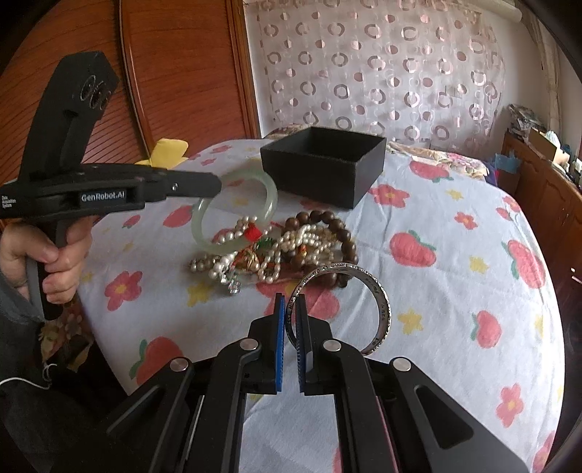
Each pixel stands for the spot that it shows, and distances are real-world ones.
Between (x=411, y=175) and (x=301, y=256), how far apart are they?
24.9 centimetres

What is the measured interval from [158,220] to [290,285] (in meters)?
0.216

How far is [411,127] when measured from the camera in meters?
1.570

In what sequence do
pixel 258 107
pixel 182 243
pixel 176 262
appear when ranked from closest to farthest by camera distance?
pixel 176 262 → pixel 182 243 → pixel 258 107

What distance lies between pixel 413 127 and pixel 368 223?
1.969m

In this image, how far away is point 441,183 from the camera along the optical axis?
280 mm

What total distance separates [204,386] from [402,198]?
0.279 meters

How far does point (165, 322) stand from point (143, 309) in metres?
0.032

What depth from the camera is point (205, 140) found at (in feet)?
3.305

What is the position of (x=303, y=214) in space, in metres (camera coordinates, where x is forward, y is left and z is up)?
(0.217, -0.013, 0.030)

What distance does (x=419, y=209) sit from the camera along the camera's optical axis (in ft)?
0.770

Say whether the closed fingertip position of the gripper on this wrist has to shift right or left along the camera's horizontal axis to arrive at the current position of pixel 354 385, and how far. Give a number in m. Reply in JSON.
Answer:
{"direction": "right", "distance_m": 0.019}

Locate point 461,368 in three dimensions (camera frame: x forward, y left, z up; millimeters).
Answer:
(103, -118, -85)

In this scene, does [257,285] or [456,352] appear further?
[257,285]

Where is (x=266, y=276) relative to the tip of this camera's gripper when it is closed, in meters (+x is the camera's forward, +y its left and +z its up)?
(0.048, 0.020, 0.012)

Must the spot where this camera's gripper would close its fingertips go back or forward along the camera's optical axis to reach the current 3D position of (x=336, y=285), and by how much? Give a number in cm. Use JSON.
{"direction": "forward", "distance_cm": 4.2}

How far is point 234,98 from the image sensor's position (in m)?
1.083

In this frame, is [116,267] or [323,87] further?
[323,87]

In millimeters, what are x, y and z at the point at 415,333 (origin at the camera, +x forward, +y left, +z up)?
(131, -89, -62)

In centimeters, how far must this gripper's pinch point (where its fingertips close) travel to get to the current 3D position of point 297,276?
5.2

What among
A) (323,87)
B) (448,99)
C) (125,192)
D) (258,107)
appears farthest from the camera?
(258,107)

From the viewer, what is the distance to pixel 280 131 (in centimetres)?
130.3

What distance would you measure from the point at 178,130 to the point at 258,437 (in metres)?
1.093

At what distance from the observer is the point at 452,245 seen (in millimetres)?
187

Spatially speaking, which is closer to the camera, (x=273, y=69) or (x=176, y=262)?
(x=176, y=262)

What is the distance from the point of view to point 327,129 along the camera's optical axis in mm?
313

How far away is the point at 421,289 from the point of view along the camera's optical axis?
6.19 inches
